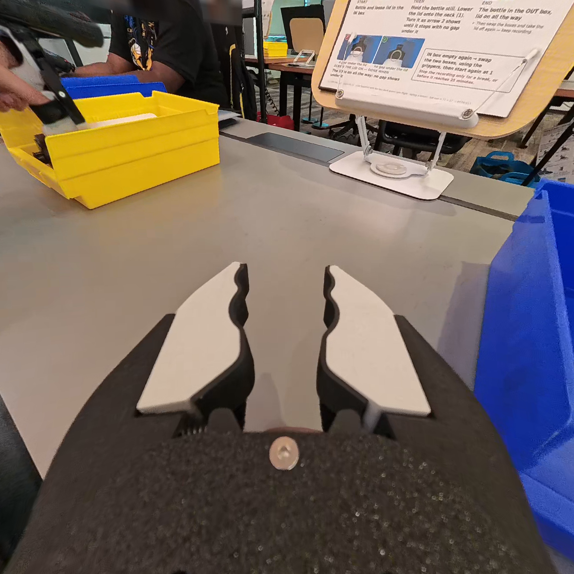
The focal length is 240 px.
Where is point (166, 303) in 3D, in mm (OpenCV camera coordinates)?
(-125, 18, 250)

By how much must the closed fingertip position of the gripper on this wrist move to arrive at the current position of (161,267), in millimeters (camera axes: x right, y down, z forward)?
(-150, -13, 146)

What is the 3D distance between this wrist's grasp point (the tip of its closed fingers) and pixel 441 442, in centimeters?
10.5

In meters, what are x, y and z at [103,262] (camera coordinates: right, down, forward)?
(-0.221, -0.029, 0.290)

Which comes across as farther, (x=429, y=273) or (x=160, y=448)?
(x=429, y=273)

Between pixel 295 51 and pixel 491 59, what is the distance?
2.856m

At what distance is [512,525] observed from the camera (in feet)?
0.143

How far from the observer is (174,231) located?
0.340 meters

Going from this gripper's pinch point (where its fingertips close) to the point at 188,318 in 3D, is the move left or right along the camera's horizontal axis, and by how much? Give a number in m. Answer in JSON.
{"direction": "left", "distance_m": 0.036}

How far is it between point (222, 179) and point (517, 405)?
0.499m

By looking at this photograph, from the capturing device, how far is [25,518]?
0.166 m

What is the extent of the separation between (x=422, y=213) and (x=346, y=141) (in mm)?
2810

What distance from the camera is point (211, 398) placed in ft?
0.210

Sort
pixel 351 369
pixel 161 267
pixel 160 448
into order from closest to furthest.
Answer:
pixel 160 448 → pixel 351 369 → pixel 161 267

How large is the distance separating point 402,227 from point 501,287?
165mm

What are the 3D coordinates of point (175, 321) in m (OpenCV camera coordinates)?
(-0.040, 0.012, 0.087)

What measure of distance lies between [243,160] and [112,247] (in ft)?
1.150

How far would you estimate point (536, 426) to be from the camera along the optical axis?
0.108 m

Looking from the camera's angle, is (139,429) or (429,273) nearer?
(139,429)

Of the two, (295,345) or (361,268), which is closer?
(295,345)

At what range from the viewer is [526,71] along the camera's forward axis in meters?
0.301

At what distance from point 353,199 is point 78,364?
1.410 feet

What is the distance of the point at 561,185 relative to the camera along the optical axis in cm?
24.1

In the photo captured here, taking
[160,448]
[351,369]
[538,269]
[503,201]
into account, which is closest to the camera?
[160,448]

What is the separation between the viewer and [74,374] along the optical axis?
196 millimetres

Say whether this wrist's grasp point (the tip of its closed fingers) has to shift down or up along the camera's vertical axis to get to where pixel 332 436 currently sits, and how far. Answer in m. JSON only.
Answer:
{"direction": "down", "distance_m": 0.043}

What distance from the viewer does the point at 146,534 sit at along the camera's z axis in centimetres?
3.9
